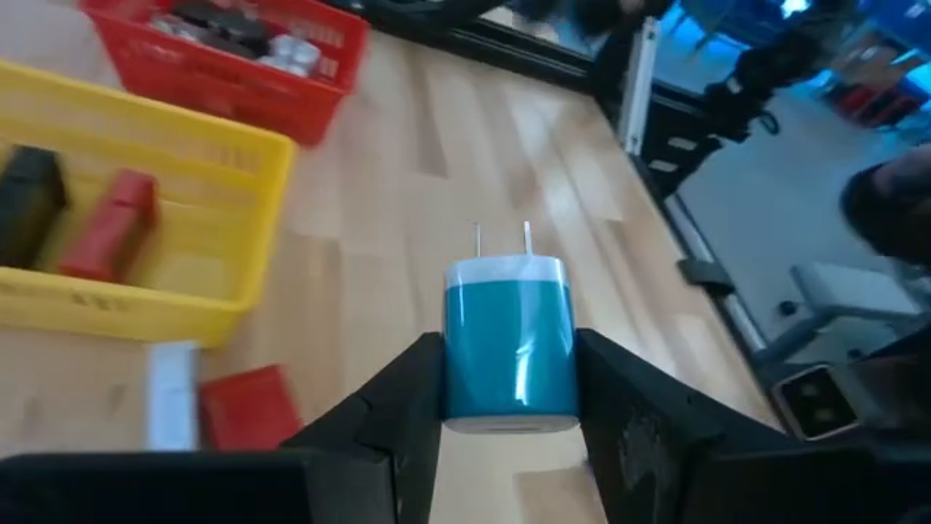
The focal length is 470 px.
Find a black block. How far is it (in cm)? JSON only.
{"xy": [29, 189], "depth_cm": 20.2}
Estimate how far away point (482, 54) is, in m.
0.53
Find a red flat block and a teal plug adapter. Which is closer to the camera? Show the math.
Red flat block: pixel (249, 408), depth ≈ 19.9 cm
Teal plug adapter: pixel (506, 342), depth ≈ 9.6 cm
Comparison: 9.6 < 19.9
Closer: teal plug adapter
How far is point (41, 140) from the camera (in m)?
0.23
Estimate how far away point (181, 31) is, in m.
0.30
